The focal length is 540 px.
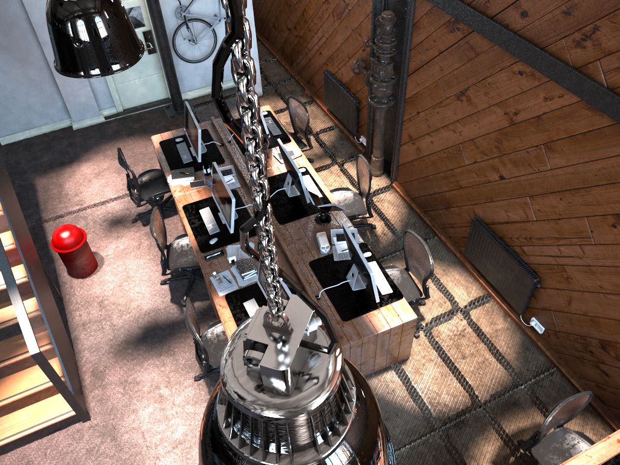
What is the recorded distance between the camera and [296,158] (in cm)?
694

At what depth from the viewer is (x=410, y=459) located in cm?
498

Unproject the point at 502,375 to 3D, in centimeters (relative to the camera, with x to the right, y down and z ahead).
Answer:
(199, 148, 553)

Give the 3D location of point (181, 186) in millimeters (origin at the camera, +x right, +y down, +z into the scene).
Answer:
(-1582, -565, 6635)

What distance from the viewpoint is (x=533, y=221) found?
17.1 feet

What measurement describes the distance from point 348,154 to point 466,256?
264cm

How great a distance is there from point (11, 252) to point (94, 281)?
1795 millimetres

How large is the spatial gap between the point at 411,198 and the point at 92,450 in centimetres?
480

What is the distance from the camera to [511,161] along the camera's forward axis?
521cm

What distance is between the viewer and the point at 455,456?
499 cm

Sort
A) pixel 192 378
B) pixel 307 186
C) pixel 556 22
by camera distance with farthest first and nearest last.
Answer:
pixel 307 186, pixel 192 378, pixel 556 22

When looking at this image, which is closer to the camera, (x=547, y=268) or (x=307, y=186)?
(x=547, y=268)

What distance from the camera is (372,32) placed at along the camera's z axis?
264 inches

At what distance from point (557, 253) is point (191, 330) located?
3468 millimetres

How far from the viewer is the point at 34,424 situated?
5.12 metres

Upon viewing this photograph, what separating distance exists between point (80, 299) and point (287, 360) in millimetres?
6273

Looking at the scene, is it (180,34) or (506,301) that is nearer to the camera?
(506,301)

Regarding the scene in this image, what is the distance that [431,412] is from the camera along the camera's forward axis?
5292 mm

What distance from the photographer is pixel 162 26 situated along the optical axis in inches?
317

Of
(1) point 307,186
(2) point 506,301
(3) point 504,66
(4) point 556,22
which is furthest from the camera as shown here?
(1) point 307,186

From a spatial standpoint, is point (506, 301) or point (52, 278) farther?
point (52, 278)

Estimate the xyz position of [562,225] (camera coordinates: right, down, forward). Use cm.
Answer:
(229, -6, 486)

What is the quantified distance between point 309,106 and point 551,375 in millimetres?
5654
